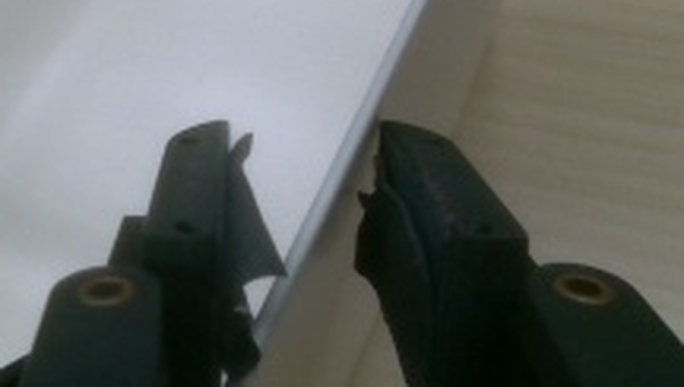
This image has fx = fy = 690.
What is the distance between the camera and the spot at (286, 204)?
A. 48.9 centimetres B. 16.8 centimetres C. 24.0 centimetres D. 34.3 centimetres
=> C.
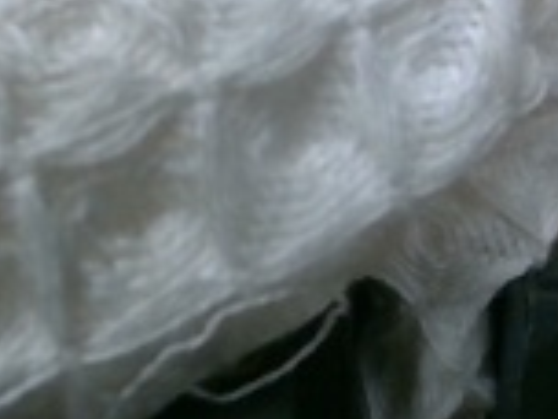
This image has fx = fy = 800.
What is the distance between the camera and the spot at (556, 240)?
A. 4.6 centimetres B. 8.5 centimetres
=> B.
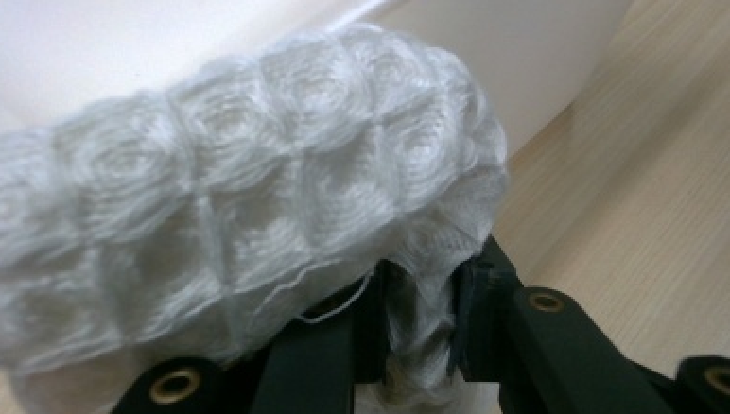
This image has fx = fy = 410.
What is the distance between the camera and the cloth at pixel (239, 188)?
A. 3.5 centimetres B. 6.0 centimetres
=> B.
